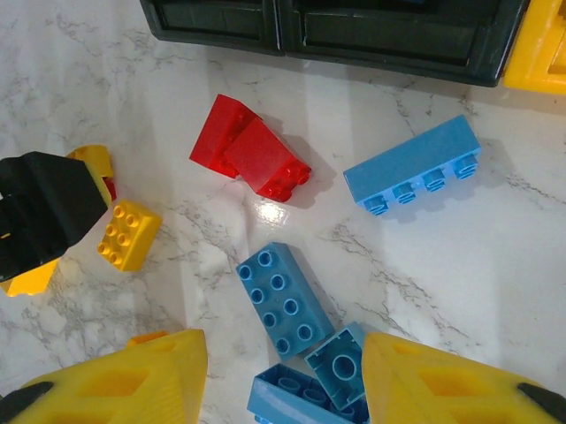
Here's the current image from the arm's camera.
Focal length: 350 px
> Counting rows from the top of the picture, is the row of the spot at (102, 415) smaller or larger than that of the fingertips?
Larger
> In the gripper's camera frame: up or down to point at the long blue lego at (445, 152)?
Up
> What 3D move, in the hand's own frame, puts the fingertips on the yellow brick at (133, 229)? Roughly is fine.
12 centimeters to the left; 5 centimeters down; 16 centimeters forward
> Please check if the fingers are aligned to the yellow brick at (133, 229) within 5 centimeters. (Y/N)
N
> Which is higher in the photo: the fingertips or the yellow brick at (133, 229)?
The yellow brick at (133, 229)
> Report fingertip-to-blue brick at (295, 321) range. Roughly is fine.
11 centimeters
